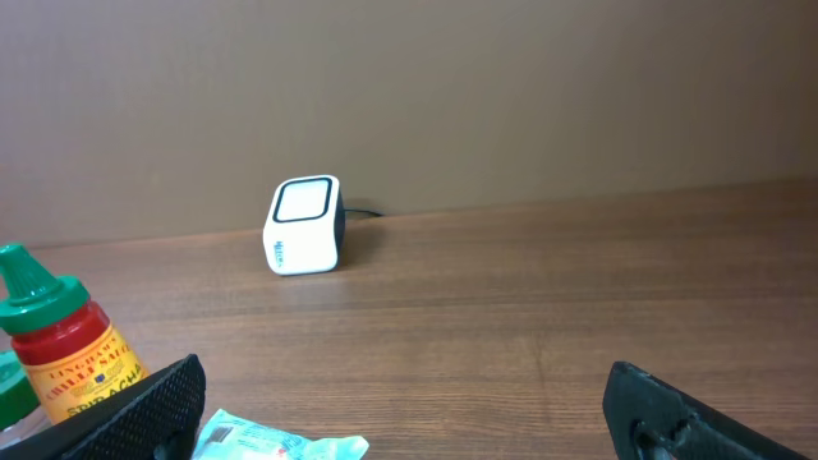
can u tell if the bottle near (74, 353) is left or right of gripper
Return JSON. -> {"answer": "left"}
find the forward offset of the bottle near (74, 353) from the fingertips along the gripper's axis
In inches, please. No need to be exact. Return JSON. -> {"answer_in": 4}
